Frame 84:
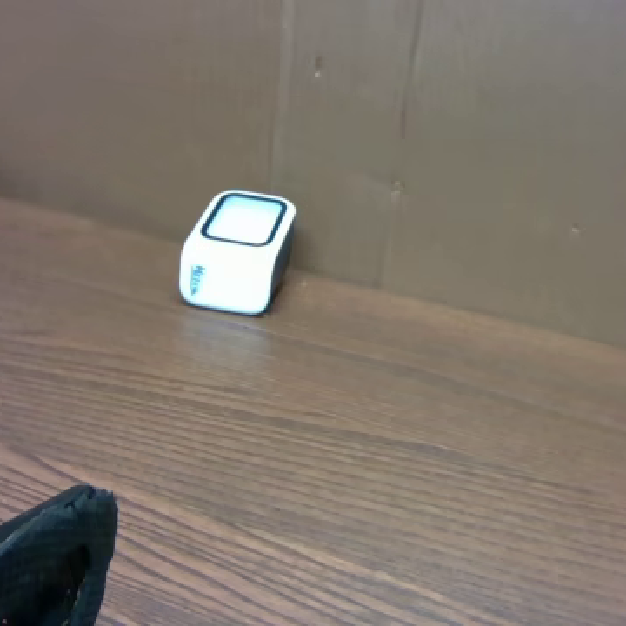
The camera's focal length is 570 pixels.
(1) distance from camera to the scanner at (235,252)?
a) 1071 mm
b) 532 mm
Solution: b
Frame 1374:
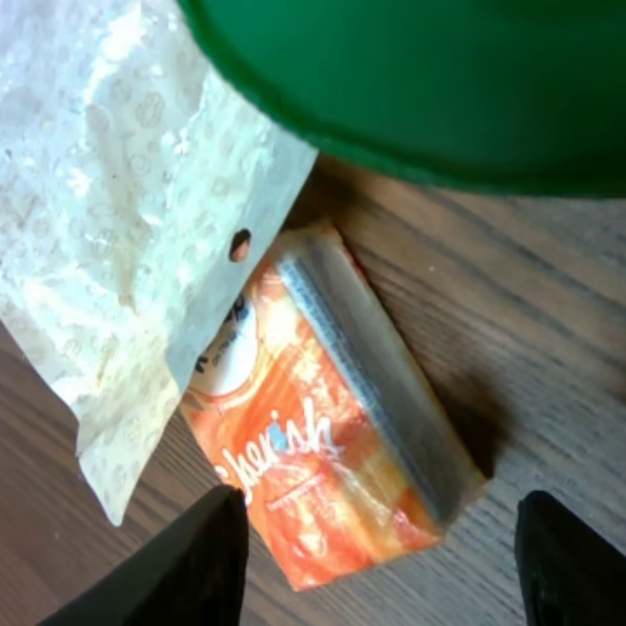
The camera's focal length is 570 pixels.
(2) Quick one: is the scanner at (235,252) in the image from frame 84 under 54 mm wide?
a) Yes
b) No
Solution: b
